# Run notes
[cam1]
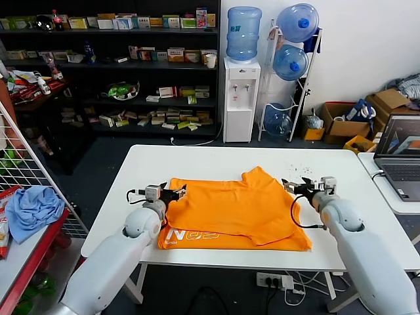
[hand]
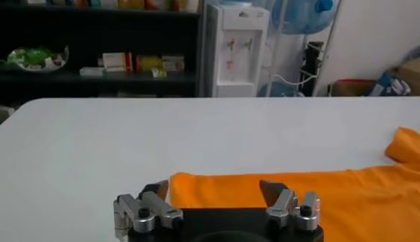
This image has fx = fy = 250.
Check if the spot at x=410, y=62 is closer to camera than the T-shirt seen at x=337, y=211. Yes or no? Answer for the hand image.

No

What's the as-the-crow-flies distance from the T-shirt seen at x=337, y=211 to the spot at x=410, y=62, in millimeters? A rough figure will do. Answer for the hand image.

2318 millimetres

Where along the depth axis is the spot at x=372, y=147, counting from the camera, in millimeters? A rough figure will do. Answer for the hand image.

392 millimetres

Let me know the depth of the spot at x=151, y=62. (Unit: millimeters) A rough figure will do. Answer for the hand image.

1632 millimetres

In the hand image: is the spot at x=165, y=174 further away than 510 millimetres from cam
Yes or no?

No

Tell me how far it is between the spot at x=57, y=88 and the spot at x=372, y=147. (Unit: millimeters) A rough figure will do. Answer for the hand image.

1895 millimetres

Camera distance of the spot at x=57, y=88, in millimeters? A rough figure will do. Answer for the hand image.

1705 millimetres

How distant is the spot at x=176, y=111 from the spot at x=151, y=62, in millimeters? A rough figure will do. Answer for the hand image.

1277 millimetres

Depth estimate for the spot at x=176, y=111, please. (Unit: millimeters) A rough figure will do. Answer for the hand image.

455 millimetres

